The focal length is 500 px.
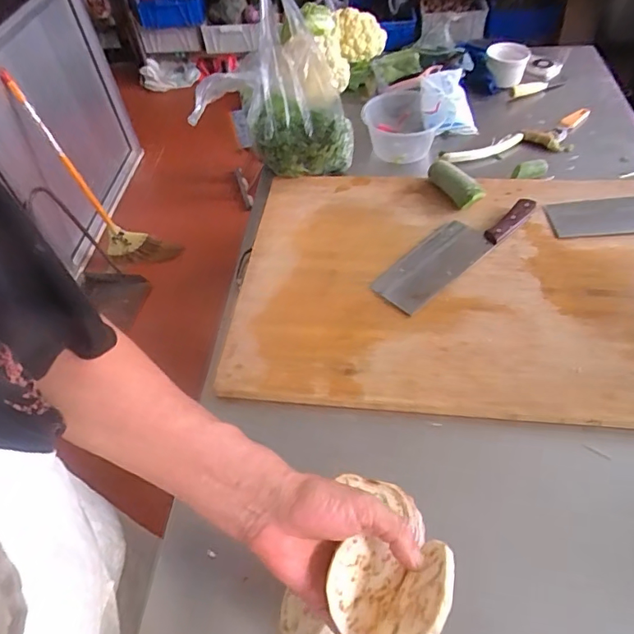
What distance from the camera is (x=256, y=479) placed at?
1.249ft

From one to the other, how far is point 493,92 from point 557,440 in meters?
0.925

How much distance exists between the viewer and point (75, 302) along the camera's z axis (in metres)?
0.339

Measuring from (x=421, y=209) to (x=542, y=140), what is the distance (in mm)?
344

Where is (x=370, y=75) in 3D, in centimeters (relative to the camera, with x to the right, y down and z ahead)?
(13.4, -60.4, 124.2)

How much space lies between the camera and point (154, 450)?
384 mm

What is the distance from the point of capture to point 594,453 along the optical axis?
2.091ft

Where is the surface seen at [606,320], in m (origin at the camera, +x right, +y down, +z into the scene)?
(0.426, 0.005, 0.732)

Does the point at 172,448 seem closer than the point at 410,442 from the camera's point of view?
Yes

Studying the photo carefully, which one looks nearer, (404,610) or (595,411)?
(404,610)

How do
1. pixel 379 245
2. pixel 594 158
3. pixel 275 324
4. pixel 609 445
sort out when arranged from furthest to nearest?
pixel 594 158 > pixel 379 245 > pixel 275 324 > pixel 609 445

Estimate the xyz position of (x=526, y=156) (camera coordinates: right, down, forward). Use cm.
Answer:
(44.0, -33.8, 104.5)

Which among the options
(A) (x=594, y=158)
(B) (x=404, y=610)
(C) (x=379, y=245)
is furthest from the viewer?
(A) (x=594, y=158)

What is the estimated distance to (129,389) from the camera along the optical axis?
38.4cm

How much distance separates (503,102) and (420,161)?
0.288 meters

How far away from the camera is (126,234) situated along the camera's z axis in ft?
6.691

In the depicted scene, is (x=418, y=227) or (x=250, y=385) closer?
(x=250, y=385)

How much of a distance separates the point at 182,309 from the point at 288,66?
141.0 centimetres

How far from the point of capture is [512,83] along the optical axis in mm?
1213

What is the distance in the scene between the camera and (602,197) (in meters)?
0.904

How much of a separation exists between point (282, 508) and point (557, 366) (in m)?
0.479

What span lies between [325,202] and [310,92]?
22.8cm

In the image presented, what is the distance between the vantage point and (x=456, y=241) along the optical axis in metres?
0.839
